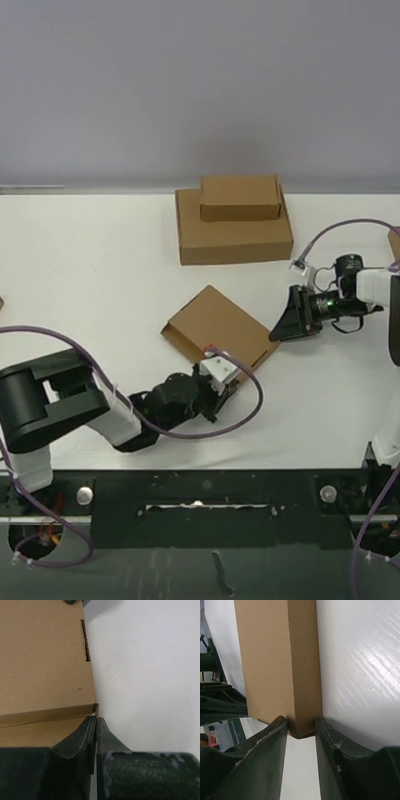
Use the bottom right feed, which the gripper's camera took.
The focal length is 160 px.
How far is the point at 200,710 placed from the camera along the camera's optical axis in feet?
0.82

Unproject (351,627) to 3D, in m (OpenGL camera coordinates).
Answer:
(0.038, 0.053, -0.117)

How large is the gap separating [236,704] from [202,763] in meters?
0.24

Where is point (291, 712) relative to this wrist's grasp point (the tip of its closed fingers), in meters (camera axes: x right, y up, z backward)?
(-0.009, 0.006, 0.003)

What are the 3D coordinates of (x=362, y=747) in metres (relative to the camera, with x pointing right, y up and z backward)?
(0.029, -0.022, -0.076)

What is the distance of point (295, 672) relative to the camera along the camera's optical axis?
0.14 meters

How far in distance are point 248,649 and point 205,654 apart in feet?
1.37

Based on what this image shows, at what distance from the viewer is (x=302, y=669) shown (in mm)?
140

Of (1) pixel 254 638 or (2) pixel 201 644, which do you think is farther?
(2) pixel 201 644

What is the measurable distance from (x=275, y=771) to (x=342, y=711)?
0.259ft

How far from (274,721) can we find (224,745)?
2.110 ft

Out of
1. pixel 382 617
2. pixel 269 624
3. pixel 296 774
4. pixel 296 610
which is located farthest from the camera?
pixel 296 774

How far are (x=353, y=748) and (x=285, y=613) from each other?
11.6cm

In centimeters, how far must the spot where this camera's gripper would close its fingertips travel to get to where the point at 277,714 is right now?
3.0

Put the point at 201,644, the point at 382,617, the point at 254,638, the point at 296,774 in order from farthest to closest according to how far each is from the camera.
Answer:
the point at 201,644
the point at 296,774
the point at 254,638
the point at 382,617

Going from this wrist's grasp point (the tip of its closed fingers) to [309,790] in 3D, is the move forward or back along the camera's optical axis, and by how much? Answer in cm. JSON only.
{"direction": "forward", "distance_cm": 4.6}

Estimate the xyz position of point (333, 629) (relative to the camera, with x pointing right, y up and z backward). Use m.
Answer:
(0.027, 0.057, -0.131)

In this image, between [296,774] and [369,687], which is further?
[296,774]

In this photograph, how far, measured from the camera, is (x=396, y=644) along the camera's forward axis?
3.71 inches

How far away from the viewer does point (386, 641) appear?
0.10 m

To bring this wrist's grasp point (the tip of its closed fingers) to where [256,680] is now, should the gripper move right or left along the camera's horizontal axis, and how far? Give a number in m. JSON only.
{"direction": "left", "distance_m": 0.055}

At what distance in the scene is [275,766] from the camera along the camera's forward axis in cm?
7.7

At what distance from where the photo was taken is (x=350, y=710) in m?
0.13

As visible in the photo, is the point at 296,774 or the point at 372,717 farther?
the point at 296,774

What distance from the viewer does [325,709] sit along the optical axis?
0.499ft

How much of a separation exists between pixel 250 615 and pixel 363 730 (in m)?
0.17

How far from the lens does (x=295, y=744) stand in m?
0.21
